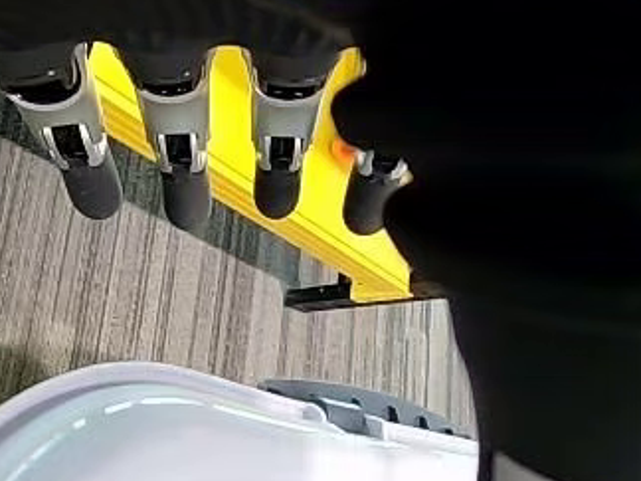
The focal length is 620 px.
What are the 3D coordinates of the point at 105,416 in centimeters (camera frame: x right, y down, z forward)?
(-3.9, 3.2, 10.5)

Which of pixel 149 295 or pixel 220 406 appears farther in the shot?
pixel 149 295

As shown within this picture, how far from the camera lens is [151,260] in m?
0.716

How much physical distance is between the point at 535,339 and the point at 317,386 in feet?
0.540

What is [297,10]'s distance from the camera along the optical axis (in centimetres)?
7.0

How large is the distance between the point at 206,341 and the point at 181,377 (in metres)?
0.651

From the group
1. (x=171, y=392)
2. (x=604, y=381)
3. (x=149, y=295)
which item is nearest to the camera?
(x=604, y=381)

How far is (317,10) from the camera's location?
6.6 cm

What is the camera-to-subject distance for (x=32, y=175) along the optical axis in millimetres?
612

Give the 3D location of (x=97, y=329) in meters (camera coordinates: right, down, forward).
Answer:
(-0.238, 0.093, 0.633)

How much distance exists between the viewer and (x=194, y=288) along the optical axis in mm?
766

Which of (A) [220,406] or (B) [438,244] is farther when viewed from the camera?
(A) [220,406]

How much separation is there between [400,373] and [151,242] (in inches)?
23.78

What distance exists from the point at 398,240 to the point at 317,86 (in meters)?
0.086

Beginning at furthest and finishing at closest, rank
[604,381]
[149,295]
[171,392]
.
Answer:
[149,295] > [171,392] > [604,381]

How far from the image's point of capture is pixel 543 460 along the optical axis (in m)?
0.065

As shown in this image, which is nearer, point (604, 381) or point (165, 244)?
point (604, 381)

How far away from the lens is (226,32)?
3.27 inches

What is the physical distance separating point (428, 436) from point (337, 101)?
0.201m

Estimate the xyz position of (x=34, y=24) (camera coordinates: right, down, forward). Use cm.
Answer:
(-3.6, -2.7, 7.9)

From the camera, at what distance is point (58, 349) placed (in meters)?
0.588

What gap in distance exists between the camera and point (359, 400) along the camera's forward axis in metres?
0.239

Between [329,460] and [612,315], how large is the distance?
119 millimetres
